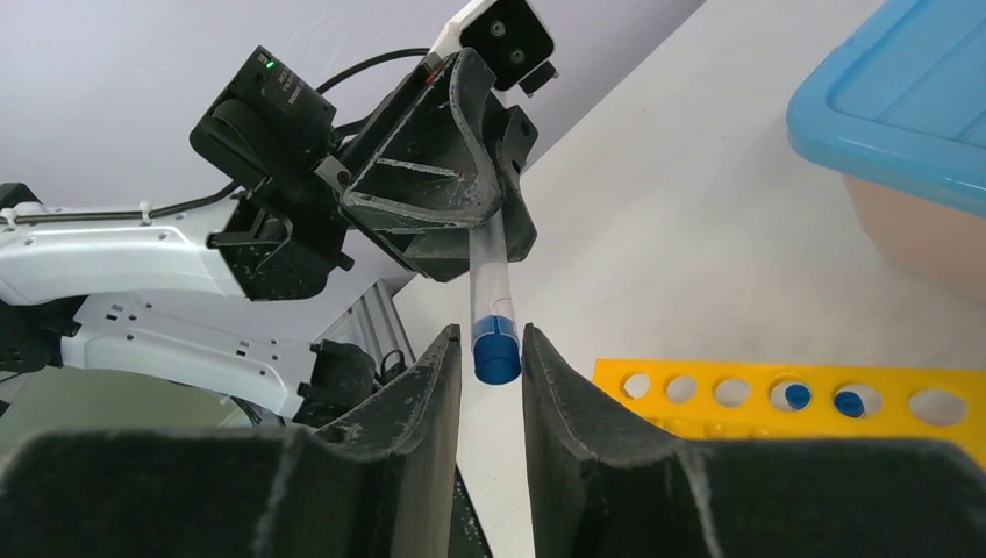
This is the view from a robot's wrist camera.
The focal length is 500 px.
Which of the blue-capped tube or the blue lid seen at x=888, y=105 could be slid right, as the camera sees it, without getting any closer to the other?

the blue lid

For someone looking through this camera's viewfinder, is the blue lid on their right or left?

right

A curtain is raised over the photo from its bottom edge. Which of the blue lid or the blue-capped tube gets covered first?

the blue-capped tube

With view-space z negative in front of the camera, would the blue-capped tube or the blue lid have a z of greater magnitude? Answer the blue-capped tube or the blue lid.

the blue lid

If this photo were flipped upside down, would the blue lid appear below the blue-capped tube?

yes

